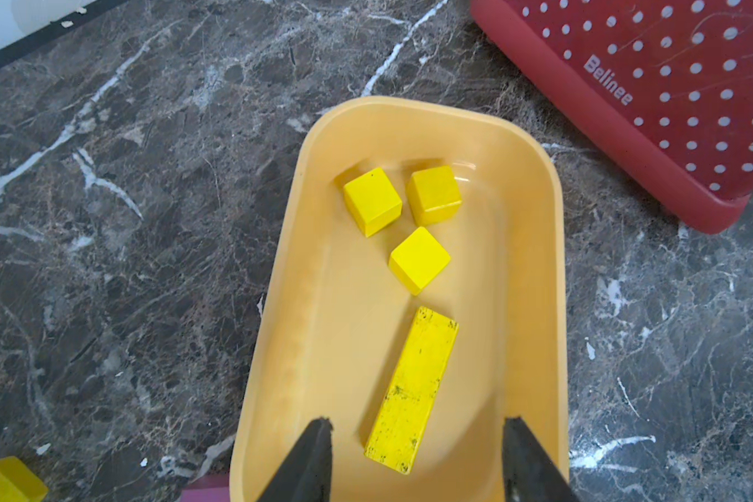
Input: left/right distance from the fingertips to the yellow bar at 410,388
Reply in plain English.
Output: Best guess: 3 millimetres to the left.
Input: What's the range from the camera to the yellow bar at 410,388? Reply in plain English.
Output: Roughly 234 millimetres.
Input: What's the remaining forward stroke to the orange-yellow bowl at 527,300? Reply in plain English.
Output: Around 139 millimetres forward.
Input: side-to-side offset of the orange-yellow bowl at 527,300 from fingertips
Reply in plain English.
Output: 74 millimetres to the right, roughly.
